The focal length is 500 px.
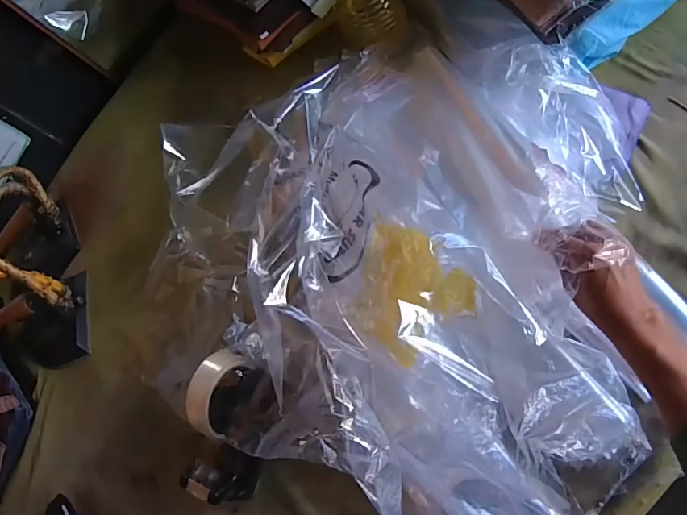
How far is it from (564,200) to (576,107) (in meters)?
0.15

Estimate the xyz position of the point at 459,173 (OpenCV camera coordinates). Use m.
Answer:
(0.116, -0.086, 0.493)

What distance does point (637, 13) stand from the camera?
1.496 feet

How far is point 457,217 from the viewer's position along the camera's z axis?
45.6cm

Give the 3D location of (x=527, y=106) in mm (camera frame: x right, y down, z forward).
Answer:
(173, -149, 441)

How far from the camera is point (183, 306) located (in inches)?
23.99

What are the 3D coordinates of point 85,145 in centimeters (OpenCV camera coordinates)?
(-46.3, -20.1, 78.2)

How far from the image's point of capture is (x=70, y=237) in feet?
2.40

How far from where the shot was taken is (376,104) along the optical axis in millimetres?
533

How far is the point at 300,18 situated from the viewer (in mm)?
601

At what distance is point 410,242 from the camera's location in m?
0.42

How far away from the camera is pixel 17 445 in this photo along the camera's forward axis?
64.1 centimetres

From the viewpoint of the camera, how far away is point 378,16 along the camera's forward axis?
1.792 feet

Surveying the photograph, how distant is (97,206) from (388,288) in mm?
561

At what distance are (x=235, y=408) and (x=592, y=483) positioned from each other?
0.35 meters

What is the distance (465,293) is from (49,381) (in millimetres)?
657
